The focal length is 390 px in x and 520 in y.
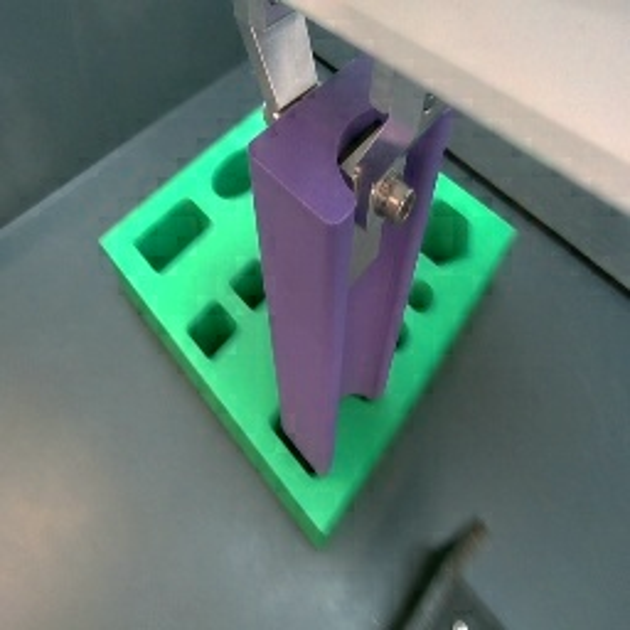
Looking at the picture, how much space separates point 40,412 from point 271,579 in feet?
0.644

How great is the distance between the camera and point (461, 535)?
0.628ft

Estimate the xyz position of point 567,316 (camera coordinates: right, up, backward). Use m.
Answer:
(0.222, -0.001, -0.325)

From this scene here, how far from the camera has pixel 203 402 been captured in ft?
0.952

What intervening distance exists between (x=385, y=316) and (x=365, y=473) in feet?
0.263

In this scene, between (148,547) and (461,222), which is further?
(461,222)

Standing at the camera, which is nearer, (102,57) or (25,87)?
(25,87)

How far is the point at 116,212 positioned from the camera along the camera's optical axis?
37.0cm

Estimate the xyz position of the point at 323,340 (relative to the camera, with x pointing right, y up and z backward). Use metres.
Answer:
(0.006, -0.007, -0.141)

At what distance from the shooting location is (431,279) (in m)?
0.279

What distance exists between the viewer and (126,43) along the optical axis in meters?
0.376

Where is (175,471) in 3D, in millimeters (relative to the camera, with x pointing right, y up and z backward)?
(-93, -83, -269)

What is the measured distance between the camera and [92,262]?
13.55 inches

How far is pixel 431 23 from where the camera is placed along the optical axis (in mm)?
68

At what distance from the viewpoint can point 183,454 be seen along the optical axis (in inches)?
10.78

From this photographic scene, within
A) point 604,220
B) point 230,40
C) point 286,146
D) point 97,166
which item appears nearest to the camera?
point 286,146

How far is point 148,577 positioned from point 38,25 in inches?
13.60

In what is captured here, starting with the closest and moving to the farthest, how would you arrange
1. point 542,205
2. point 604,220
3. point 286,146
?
1. point 286,146
2. point 604,220
3. point 542,205

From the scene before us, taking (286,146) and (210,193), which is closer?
(286,146)

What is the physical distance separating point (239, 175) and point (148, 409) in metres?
0.171

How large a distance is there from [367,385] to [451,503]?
97 millimetres

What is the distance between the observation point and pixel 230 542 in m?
0.250

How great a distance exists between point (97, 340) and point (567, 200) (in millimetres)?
418
